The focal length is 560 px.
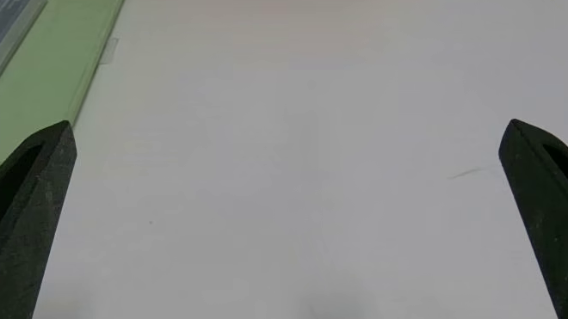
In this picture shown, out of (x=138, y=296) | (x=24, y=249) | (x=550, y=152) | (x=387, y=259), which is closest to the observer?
(x=24, y=249)

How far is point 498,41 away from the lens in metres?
0.371

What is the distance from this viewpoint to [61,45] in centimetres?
33.1

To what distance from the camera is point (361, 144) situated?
287 millimetres

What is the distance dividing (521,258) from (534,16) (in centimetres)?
22.5

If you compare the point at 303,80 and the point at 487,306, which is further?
the point at 303,80

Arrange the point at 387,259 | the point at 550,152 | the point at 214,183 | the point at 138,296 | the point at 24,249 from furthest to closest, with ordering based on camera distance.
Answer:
the point at 214,183, the point at 387,259, the point at 138,296, the point at 550,152, the point at 24,249

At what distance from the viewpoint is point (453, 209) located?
25.8cm

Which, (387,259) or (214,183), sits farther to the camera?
(214,183)

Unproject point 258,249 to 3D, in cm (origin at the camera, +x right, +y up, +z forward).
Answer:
(-1.1, -3.8, 23.3)

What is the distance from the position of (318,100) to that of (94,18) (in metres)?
0.161

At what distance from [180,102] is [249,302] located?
130mm

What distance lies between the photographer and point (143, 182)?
0.839ft

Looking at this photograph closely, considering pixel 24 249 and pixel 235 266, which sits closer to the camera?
pixel 24 249

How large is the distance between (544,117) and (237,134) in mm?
167

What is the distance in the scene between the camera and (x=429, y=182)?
0.271 m

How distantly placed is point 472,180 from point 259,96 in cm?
11.8

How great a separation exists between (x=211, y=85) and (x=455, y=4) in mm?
199

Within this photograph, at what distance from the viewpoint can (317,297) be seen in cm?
21.8

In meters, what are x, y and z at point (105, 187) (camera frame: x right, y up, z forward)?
(-0.083, -0.013, 0.251)

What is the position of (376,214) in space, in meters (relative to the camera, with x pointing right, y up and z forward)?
(0.040, -0.025, 0.253)

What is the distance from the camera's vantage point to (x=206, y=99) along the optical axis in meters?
0.304

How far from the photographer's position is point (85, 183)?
25.2 cm
